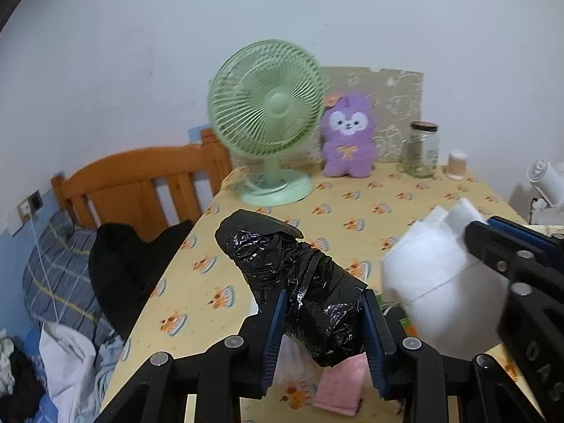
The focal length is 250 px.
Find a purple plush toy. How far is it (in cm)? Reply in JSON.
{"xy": [348, 123], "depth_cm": 57.4}
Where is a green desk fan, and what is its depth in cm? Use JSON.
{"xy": [266, 97], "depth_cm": 35.8}
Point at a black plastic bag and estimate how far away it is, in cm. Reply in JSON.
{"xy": [325, 302], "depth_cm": 11.1}
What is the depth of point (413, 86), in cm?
58.6
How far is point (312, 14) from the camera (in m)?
0.477
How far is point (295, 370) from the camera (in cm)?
22.3
